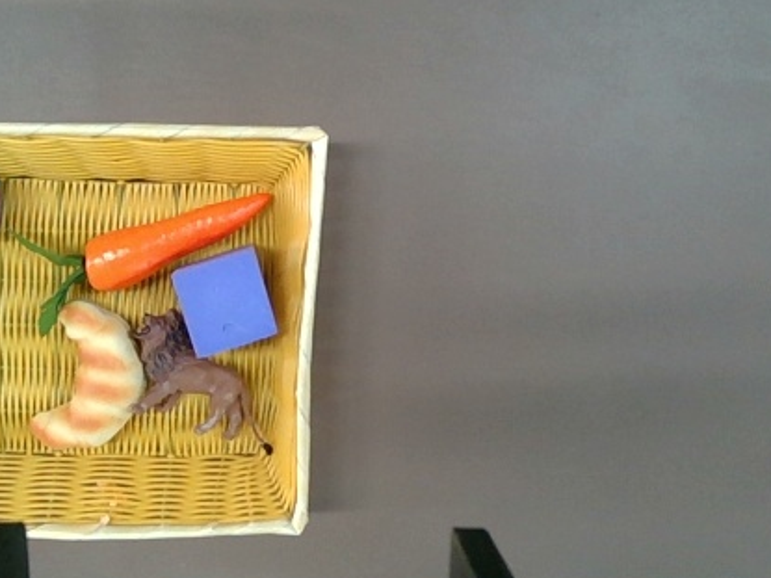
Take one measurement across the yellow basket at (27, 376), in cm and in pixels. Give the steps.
Real size: about 28.3 cm
Endpoints: (27, 523), (29, 125)
Size in the image = sqrt((29 - 27)^2 + (523 - 125)^2) = 398 px
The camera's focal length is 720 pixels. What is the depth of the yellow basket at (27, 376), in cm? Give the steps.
Distance from the camera = focal length * real size / size in the image = 720 * 28.3 / 398 = 51.2 cm
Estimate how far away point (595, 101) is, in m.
0.543
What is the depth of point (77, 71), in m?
0.529
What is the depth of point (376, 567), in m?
0.590
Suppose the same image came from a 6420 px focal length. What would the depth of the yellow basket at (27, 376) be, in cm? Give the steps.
Distance from the camera = focal length * real size / size in the image = 6420 * 28.3 / 398 = 456.5 cm
